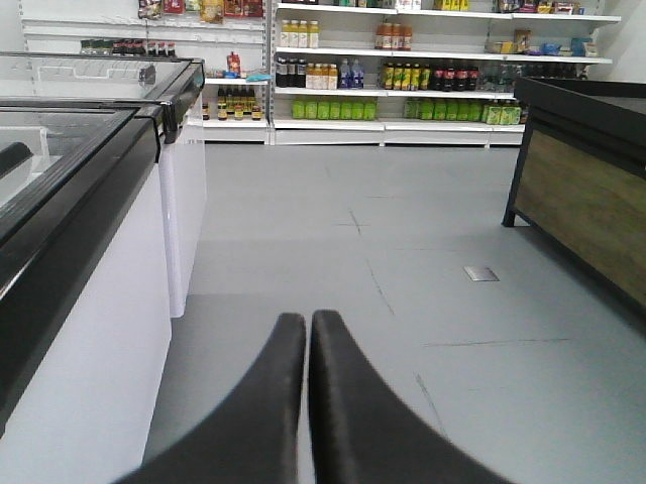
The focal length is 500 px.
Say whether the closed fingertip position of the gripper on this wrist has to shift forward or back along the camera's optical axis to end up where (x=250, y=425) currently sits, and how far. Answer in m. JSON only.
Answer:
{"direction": "back", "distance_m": 0.049}

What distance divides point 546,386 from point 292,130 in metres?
2.739

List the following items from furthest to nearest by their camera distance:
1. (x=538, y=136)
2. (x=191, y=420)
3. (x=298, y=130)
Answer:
(x=298, y=130)
(x=538, y=136)
(x=191, y=420)

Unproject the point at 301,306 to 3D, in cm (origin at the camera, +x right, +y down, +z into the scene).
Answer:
(-3.4, 31.0, 180.7)

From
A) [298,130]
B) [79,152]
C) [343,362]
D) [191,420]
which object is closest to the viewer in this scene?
[343,362]

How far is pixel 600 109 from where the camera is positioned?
1.802 metres

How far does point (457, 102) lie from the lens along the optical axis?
408.3 cm

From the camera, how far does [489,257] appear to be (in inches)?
88.74

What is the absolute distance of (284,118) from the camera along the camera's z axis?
3956 mm

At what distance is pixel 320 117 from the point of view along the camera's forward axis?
13.031ft

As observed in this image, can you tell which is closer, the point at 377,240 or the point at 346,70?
the point at 377,240

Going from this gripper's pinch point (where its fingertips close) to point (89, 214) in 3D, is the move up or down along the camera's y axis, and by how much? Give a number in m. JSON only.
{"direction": "up", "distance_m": 0.037}

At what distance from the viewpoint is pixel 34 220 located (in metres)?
0.451

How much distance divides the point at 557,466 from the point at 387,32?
3261 millimetres

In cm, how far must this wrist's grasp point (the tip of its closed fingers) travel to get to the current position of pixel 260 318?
164.4

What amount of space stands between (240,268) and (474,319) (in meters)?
0.922

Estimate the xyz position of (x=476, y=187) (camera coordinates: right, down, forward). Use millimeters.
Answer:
(1048, -213, 3151)

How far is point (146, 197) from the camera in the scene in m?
0.844

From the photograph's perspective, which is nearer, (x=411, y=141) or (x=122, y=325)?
(x=122, y=325)

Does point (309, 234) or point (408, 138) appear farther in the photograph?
point (408, 138)

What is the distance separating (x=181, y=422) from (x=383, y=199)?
1.868 metres

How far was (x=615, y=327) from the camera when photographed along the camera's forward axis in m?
1.794

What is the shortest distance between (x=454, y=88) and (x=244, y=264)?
2695mm

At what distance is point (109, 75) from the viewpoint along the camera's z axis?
4.374 ft

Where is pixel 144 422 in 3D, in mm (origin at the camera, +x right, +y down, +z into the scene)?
(-276, 337, 837)

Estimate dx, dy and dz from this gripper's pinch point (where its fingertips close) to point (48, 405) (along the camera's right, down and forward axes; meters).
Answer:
(-0.227, 0.131, 0.317)

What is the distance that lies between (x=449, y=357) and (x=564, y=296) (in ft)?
2.257
